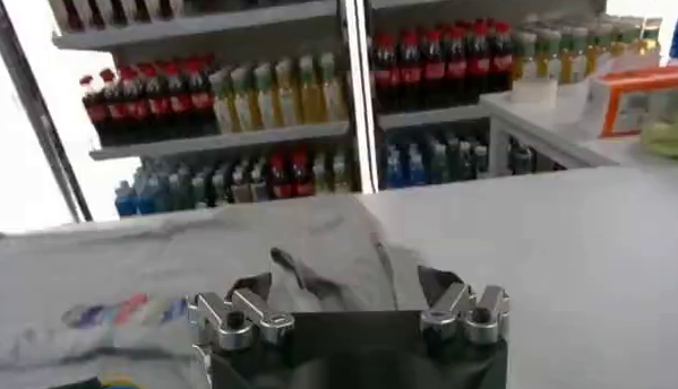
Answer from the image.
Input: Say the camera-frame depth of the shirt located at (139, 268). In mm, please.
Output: 402
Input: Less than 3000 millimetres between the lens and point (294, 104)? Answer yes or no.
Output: yes
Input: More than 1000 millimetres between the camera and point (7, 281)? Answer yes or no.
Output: no
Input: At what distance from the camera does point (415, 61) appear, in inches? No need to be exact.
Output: 46
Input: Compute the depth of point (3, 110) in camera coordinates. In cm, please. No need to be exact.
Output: 186
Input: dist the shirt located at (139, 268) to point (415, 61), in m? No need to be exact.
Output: 1.02
